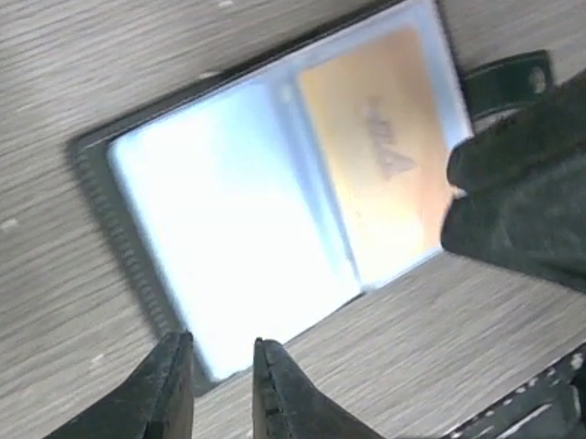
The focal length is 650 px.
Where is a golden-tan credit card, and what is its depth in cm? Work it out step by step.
Pixel: (364, 90)
Edges: (355, 50), (420, 257)
Size in the image = √((420 - 355)² + (257 - 50)²) = 217 px
Physical size ≈ 8.7 cm
Depth = focal length · physical size / size in the image = 650 · 8.7 / 217 = 26.1 cm
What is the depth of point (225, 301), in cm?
23.3
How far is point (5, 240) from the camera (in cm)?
20.7
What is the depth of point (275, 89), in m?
0.225
